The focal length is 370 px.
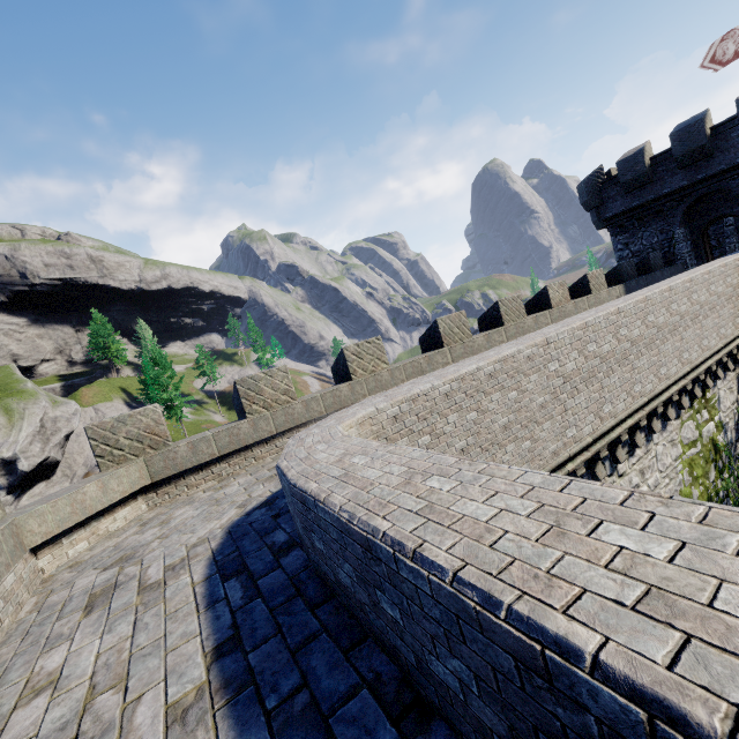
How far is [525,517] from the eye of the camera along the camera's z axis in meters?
1.74

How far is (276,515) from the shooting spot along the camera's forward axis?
5.38m

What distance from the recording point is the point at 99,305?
69.8m

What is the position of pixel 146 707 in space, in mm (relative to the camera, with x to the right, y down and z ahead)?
(-1596, 2412, 2639)

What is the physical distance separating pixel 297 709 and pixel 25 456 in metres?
52.4

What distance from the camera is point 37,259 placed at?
60969 mm

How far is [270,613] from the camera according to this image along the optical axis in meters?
3.23

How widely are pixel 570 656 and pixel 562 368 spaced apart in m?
7.83

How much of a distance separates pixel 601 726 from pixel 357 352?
31.7 ft

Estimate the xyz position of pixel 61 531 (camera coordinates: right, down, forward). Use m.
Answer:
(-5.04, 2.66, 6.05)

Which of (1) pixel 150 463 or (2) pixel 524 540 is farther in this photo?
(1) pixel 150 463

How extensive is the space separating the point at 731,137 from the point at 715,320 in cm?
1219

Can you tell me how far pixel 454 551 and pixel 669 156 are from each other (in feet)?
86.6

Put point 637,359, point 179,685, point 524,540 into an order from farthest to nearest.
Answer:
point 637,359
point 179,685
point 524,540

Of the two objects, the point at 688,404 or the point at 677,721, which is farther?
the point at 688,404

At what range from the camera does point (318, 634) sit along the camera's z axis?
280 cm

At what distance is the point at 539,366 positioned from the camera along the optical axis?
24.9 ft

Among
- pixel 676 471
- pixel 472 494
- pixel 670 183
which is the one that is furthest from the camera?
pixel 670 183

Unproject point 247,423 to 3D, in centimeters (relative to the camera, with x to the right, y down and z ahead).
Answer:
(-282, 124, 856)

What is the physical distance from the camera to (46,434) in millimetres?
42594

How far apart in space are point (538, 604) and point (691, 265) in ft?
88.3

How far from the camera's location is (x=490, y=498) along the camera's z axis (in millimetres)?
2012

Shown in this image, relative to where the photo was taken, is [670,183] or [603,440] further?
[670,183]
